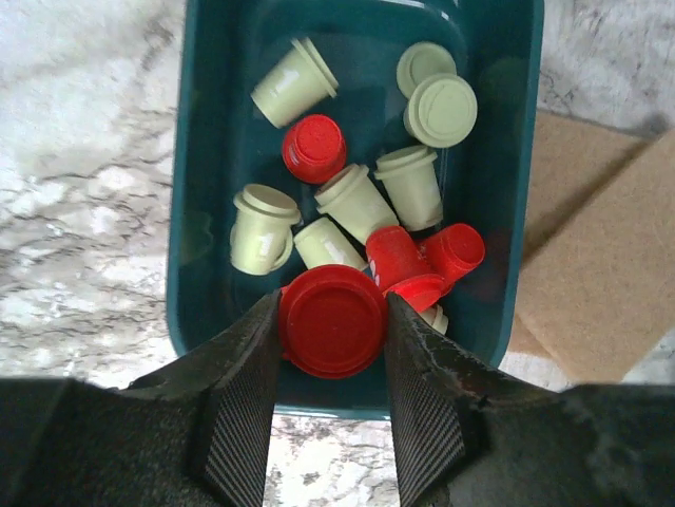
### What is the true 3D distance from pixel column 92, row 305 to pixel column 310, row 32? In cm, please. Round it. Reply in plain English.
Pixel column 92, row 305 and pixel column 310, row 32 are 21 centimetres apart.

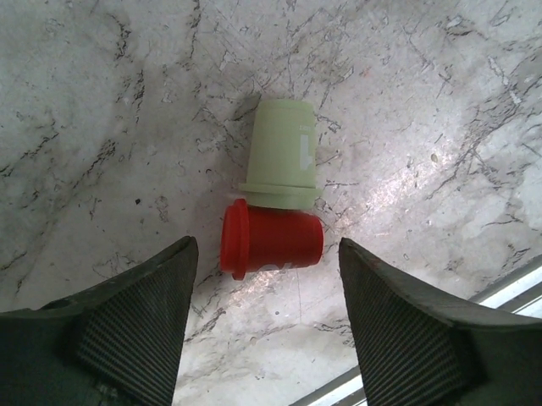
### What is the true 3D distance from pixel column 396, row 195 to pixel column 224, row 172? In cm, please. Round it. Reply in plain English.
Pixel column 396, row 195 and pixel column 224, row 172 are 9 centimetres apart.

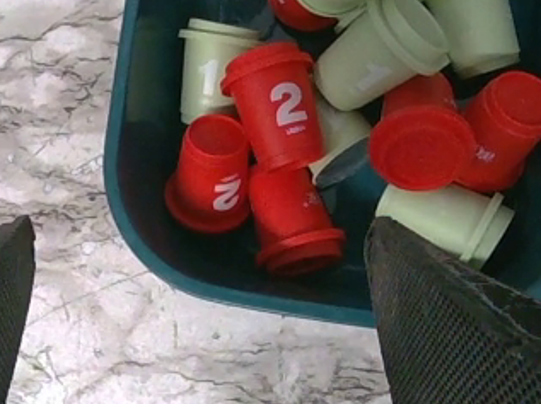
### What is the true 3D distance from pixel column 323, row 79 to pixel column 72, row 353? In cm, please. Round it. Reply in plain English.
Pixel column 323, row 79 and pixel column 72, row 353 are 17 centimetres apart.

